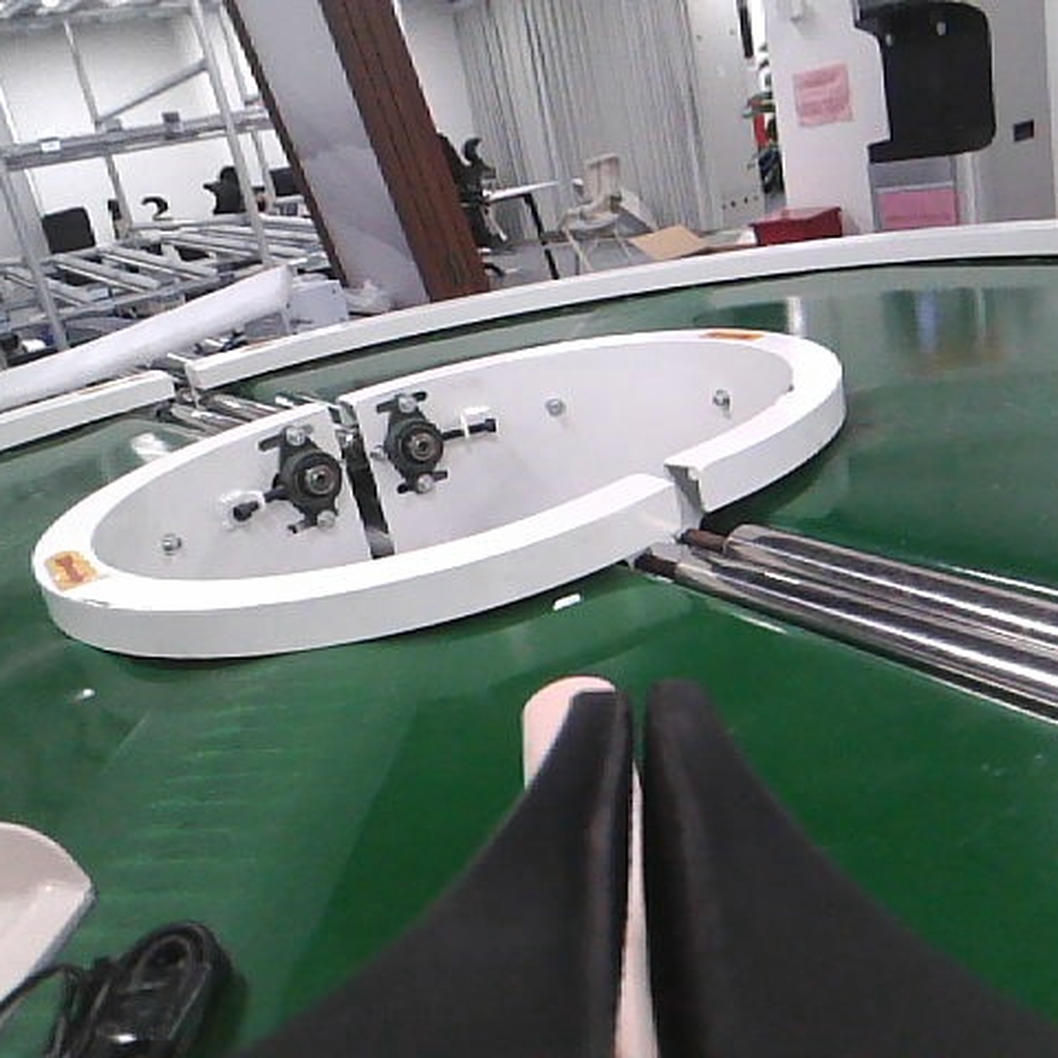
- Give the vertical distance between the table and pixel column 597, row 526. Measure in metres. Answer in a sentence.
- It's 0.033 m up.
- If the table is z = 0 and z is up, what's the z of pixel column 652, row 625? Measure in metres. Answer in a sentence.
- It's 0.000 m up.
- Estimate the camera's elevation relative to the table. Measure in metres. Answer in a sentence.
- It's 0.258 m up.
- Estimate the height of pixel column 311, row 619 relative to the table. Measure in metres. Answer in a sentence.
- It's 0.023 m up.
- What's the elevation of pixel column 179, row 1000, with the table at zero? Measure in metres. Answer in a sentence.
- It's 0.016 m up.
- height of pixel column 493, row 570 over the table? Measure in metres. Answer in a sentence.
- Its height is 0.029 m.
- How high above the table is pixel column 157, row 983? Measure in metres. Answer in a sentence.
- Its height is 0.019 m.
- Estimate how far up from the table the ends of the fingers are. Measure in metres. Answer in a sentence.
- The drop is 0.191 m.
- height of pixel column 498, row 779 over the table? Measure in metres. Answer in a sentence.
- Its height is 0.000 m.
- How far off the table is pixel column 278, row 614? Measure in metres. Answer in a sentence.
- It's 0.029 m up.
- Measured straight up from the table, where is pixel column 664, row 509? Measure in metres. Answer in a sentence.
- It's 0.026 m up.
